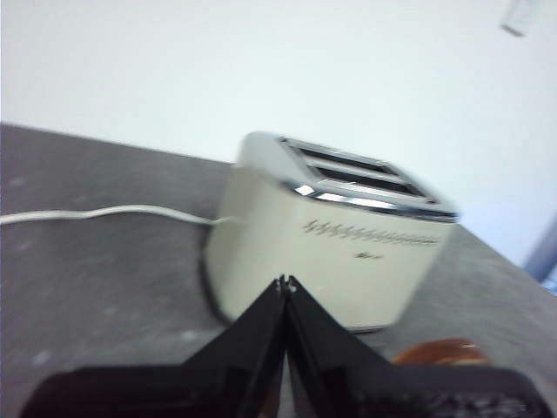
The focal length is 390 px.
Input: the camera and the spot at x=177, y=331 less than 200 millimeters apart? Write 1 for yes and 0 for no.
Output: 0
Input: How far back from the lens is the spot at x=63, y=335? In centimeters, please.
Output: roughly 34.2 centimeters
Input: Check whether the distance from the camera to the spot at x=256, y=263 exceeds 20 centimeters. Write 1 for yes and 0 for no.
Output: 1
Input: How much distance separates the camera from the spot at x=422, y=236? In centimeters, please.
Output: roughly 41.1 centimeters
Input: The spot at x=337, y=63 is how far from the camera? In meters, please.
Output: roughly 0.833 meters
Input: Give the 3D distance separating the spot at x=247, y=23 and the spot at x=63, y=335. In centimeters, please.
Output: roughly 60.6 centimeters
